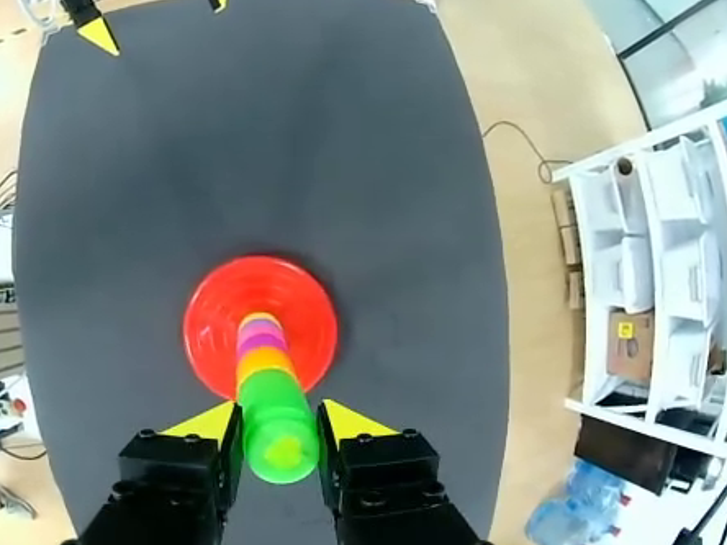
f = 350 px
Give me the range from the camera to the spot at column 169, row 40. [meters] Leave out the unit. 0.352
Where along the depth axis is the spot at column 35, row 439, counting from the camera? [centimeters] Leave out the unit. 73.7
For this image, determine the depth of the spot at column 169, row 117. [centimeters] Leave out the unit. 35.2
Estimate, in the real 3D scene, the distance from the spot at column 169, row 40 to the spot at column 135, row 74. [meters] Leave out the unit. 0.073
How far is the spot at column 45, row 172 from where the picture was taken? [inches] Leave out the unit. 11.7
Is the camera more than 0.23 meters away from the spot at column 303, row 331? yes
